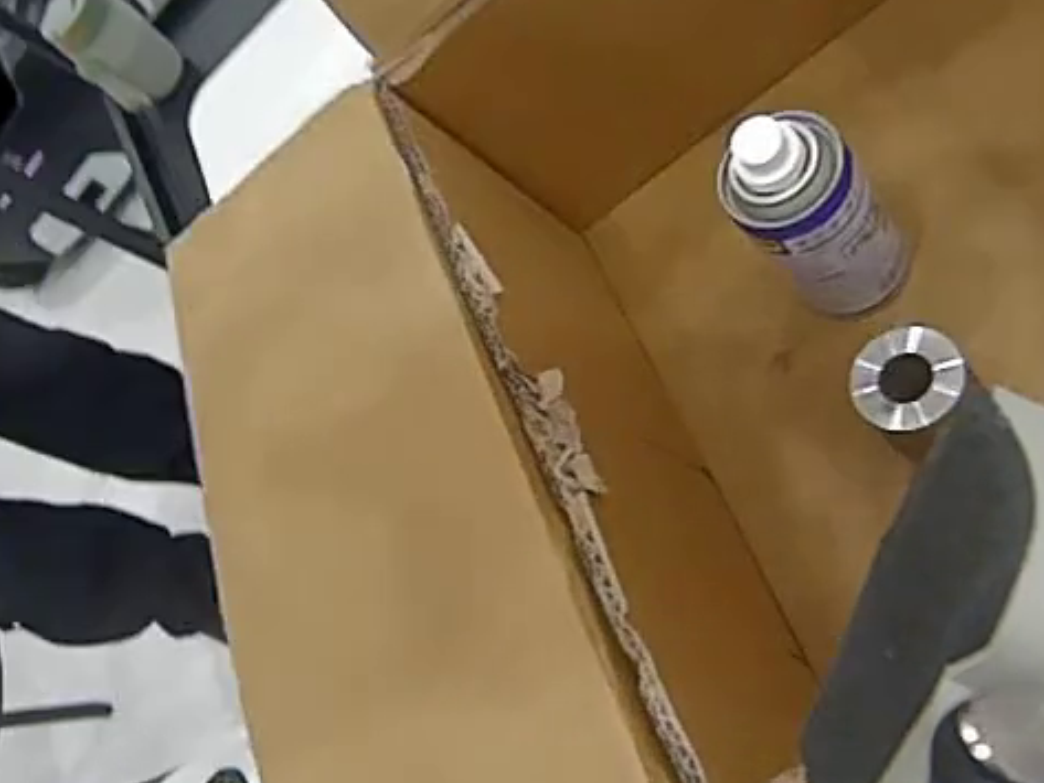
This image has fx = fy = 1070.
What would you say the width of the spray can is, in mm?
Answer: 43mm.
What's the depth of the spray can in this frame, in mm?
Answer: 364mm.
